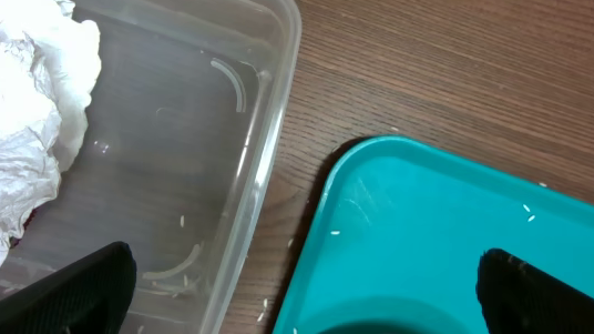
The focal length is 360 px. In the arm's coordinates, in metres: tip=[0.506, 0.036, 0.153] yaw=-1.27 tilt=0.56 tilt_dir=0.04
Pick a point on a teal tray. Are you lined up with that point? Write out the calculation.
Teal tray: pixel (419, 208)
Where the gripper would land: (269, 203)
Error right in the image ≈ 0.109 m
Error up in the image ≈ -0.004 m
Image right, in the arm's axes = (cos(yaw), sin(yaw)) = (cos(-1.27), sin(-1.27)) = (0.296, -0.955)
Image up, in the arm's axes = (-sin(yaw), cos(yaw)) = (0.955, 0.296)
Move = error right · image right + error up · image up = 0.109 · (0.296, -0.955) + (-0.004) · (0.955, 0.296) = (0.028, -0.105) m
Target = tip + move = (0.506, 0.036) + (0.028, -0.105) = (0.534, -0.069) m
Distance to move = √(0.028² + (-0.105)²) = 0.109 m
Lined up (within 0.02 m)? 0.109 ≥ 0.02, so no
